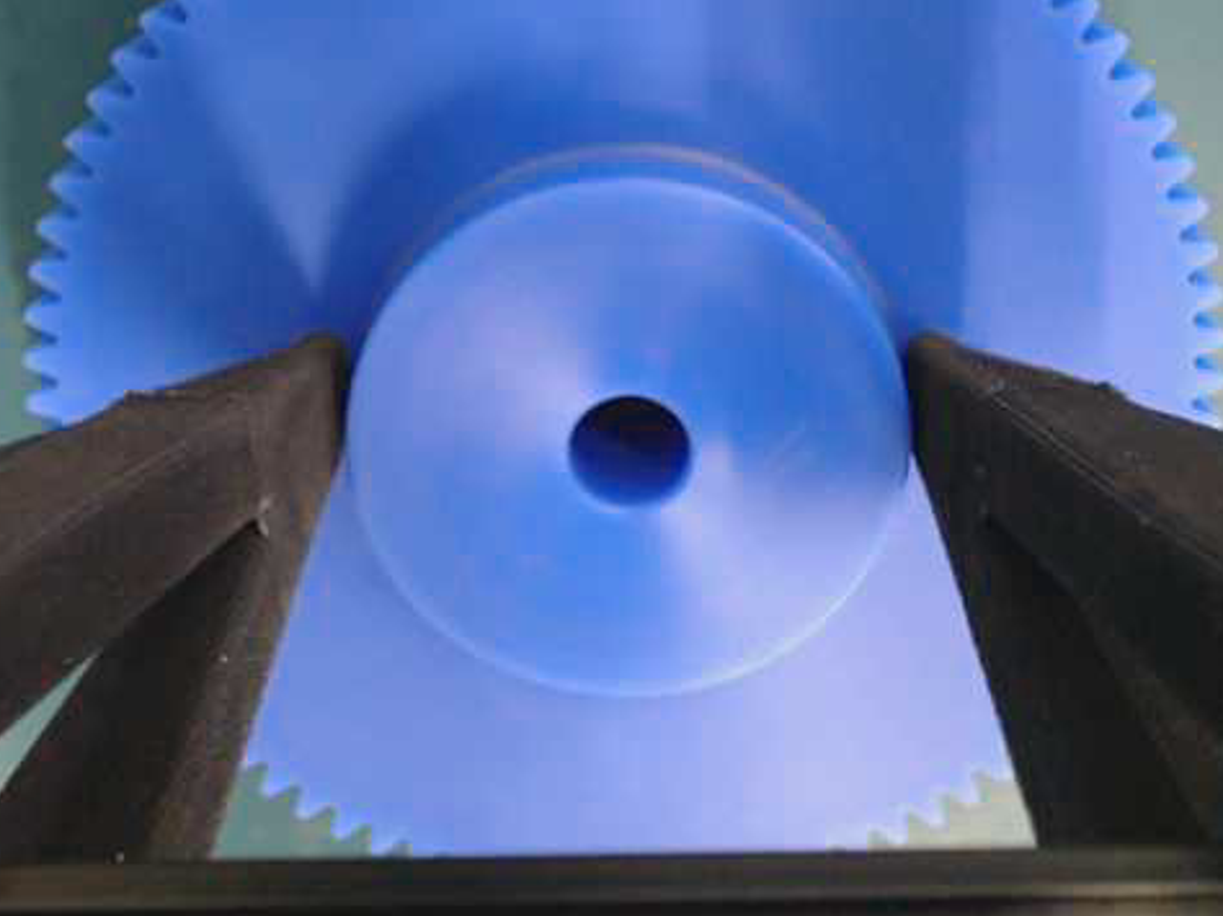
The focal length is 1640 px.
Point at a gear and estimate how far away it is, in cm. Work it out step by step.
Pixel: (630, 119)
Opposite edges: (29, 319), (1211, 319)
Span in the image = 1211 - 29 = 1182 px
Physical span ≈ 12.3 cm
Distance from the camera = focal length · physical span / span in the image = 1640 · 12.3 / 1182 = 17.1 cm
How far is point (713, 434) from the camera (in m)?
0.162
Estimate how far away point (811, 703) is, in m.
0.179
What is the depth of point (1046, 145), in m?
0.165
